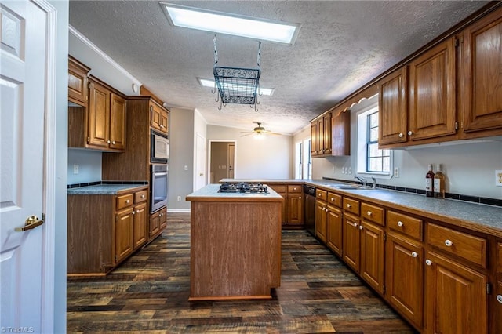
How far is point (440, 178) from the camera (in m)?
1.98
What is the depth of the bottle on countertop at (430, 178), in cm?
204.9
